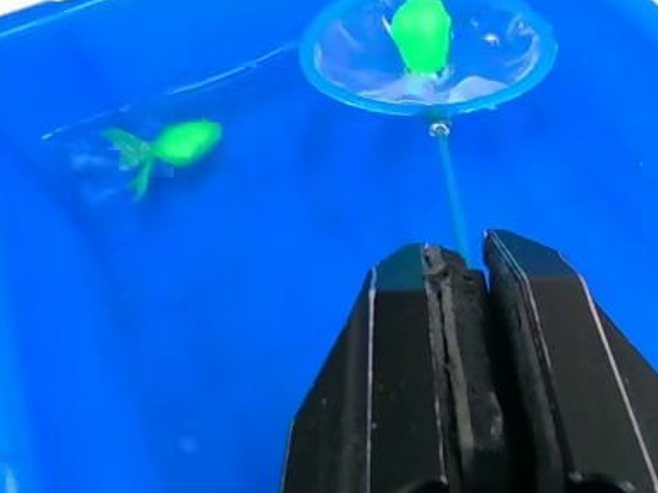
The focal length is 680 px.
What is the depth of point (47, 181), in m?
0.237
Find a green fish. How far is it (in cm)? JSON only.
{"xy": [183, 143], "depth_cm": 24.6}
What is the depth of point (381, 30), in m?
0.197
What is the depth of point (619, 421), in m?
0.059
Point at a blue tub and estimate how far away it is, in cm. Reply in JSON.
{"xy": [148, 338], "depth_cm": 20.9}
